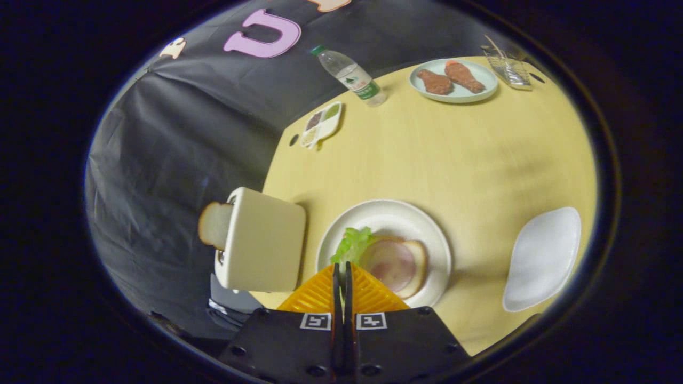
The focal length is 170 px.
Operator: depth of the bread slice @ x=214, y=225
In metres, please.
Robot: About 0.254 metres
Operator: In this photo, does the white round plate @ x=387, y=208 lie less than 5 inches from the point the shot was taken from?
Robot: No
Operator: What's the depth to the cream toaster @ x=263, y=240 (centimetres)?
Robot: About 28.8 centimetres
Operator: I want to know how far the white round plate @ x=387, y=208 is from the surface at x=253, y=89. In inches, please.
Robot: About 31.6 inches
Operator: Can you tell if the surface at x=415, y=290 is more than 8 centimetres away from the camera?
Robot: Yes
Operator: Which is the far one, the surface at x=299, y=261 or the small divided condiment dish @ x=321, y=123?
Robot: The small divided condiment dish @ x=321, y=123
